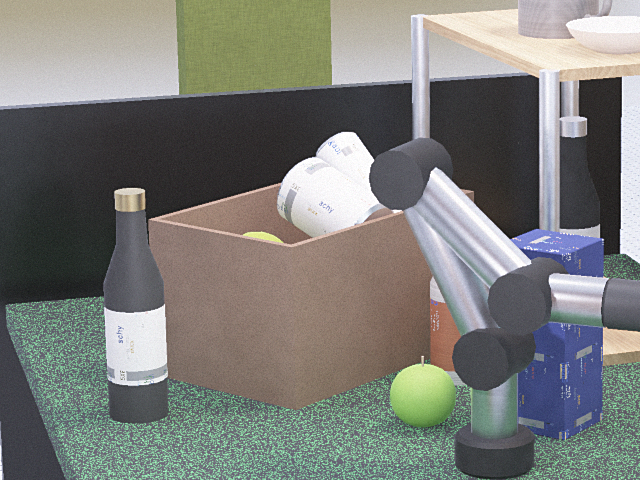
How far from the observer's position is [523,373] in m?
2.32

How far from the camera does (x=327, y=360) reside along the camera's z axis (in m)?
2.45

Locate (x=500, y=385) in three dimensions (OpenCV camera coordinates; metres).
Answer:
(0.166, 0.134, 2.201)

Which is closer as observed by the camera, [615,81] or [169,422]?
[169,422]

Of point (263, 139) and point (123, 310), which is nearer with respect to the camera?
point (123, 310)

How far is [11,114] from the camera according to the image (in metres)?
2.83

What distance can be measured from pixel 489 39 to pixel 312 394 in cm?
47.1

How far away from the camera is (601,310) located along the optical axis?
2.10 metres

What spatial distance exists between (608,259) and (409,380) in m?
0.70

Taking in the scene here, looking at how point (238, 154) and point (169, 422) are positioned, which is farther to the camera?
point (238, 154)

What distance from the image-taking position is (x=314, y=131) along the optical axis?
2.92 metres

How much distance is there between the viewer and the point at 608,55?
99.42 inches

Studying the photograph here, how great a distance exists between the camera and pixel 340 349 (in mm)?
2462

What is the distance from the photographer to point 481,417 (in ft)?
7.26

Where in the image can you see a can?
[325,199]

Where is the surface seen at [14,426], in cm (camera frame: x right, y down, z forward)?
(-37.3, 22.7, 292.1)

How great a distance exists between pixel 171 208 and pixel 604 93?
56.3 cm

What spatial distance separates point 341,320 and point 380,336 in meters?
0.07
